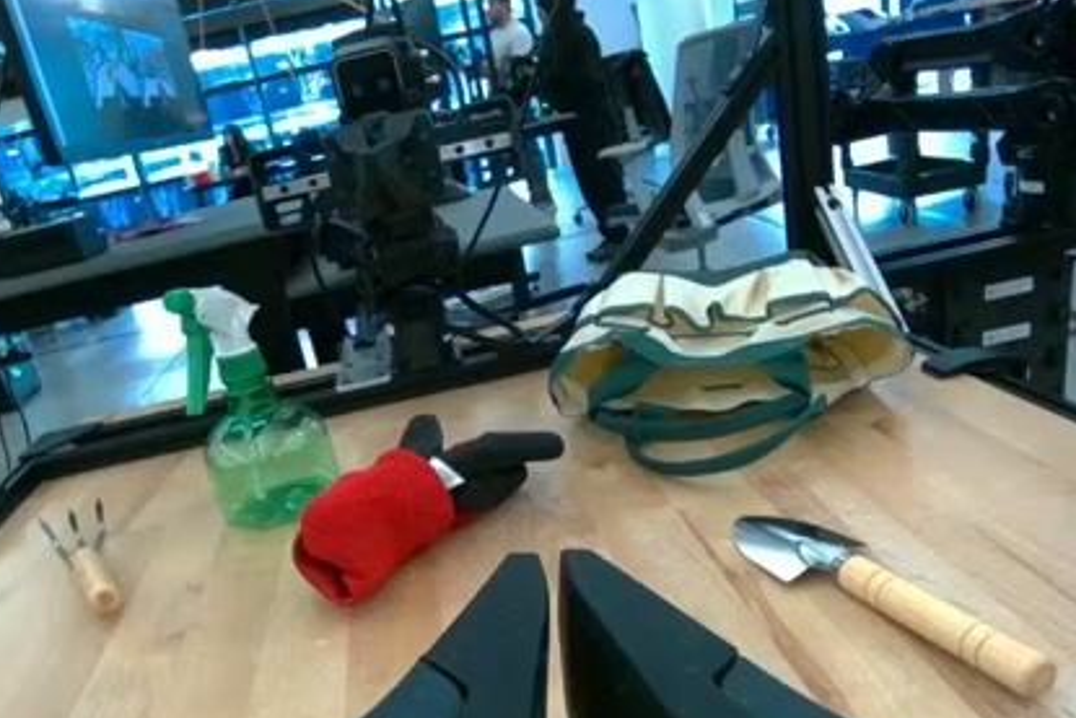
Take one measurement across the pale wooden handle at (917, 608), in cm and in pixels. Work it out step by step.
Actual size ≈ 9.1 cm
Edge pixels: (842, 566), (1052, 686)
Size in pixels = sqrt((1052 - 842)^2 + (686 - 566)^2) = 242 px
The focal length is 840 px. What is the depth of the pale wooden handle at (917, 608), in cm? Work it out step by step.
Depth = focal length * actual size / size in pixels = 840 * 9.1 / 242 = 31.6 cm
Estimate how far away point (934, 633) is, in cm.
32.6
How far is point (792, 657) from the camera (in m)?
0.348
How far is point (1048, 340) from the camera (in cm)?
78.2
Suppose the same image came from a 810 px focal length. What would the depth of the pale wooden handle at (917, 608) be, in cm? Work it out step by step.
Depth = focal length * actual size / size in pixels = 810 * 9.1 / 242 = 30.5 cm
